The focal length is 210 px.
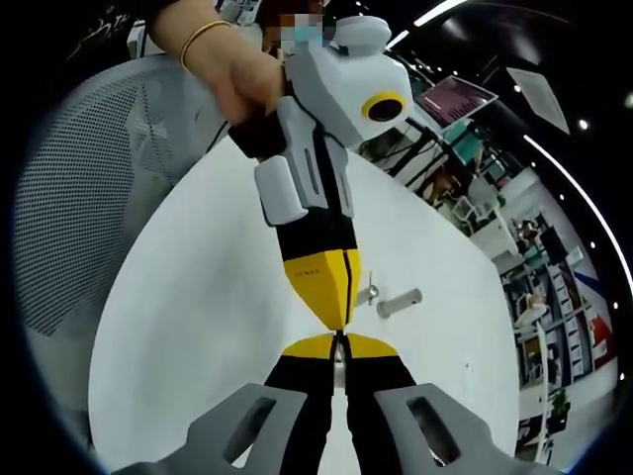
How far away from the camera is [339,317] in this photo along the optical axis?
0.344 feet

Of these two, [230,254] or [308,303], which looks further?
[230,254]

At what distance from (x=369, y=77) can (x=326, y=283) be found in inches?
4.32

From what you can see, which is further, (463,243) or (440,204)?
(440,204)

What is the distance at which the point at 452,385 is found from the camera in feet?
0.89

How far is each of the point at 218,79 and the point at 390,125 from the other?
0.446ft

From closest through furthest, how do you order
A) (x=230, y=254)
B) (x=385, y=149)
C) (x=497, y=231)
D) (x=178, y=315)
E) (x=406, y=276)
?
1. (x=178, y=315)
2. (x=230, y=254)
3. (x=406, y=276)
4. (x=385, y=149)
5. (x=497, y=231)

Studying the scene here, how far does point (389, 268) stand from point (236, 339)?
0.840ft

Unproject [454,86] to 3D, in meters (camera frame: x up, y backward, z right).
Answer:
(0.557, -0.492, 0.447)

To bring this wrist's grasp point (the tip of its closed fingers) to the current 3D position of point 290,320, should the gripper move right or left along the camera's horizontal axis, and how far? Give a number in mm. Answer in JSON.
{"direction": "left", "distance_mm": 46}

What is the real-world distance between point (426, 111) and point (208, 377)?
83.6 centimetres

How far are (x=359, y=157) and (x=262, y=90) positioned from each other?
0.44 m

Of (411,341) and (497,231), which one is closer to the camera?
(411,341)

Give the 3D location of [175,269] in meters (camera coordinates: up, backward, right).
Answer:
(-0.027, -0.166, -0.153)

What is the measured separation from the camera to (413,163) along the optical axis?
182.9 centimetres

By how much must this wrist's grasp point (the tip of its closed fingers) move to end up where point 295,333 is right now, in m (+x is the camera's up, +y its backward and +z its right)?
(-0.034, -0.077, -0.040)

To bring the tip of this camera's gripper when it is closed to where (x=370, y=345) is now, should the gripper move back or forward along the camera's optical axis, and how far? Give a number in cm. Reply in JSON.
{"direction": "back", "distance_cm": 3.3}

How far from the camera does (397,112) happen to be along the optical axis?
0.363 feet

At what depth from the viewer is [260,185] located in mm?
91

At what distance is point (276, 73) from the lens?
96mm

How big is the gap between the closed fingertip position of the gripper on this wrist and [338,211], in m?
0.08

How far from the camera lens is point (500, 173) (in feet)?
13.37

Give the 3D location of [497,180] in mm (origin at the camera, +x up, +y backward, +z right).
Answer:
(1668, -4152, 4525)

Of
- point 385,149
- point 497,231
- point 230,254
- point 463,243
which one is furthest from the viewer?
point 497,231

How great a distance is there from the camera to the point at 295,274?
0.332 feet

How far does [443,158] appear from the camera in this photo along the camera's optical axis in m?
1.76

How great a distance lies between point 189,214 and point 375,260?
0.901 feet
